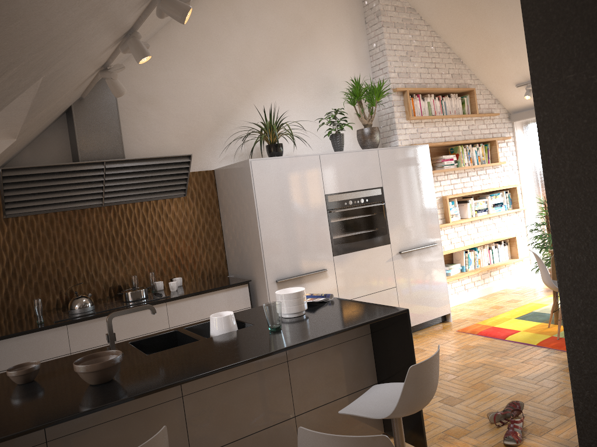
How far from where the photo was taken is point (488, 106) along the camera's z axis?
23.3ft

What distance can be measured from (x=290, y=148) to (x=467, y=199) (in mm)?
2683

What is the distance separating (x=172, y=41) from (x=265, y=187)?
1779 mm

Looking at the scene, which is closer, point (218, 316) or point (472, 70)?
point (218, 316)

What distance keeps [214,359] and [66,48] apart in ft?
4.80

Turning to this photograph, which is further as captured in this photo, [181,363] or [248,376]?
[248,376]

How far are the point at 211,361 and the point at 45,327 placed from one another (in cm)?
200

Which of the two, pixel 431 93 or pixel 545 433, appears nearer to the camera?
pixel 545 433

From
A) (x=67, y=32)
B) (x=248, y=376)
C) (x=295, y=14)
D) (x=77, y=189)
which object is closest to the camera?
(x=67, y=32)

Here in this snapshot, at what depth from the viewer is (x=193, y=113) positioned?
512 cm

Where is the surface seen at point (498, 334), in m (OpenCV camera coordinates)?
(1.95, 1.30, 5.04)

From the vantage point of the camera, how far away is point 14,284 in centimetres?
420

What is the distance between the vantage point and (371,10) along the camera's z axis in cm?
628

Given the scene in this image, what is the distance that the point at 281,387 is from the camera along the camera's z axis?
2.79 meters

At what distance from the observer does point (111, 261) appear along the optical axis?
15.1ft

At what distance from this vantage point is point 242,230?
4.80m

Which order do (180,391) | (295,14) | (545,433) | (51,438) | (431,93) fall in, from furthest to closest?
(431,93), (295,14), (545,433), (180,391), (51,438)

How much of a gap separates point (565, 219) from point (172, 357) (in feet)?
7.55

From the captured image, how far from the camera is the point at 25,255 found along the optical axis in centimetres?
426

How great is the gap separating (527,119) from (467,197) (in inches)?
55.8

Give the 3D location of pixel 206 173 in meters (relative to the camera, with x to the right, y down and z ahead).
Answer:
(-0.92, -0.28, 5.14)

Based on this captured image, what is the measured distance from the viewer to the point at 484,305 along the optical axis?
6.26 m

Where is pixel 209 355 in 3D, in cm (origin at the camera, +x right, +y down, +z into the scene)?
(-43, 74, 248)
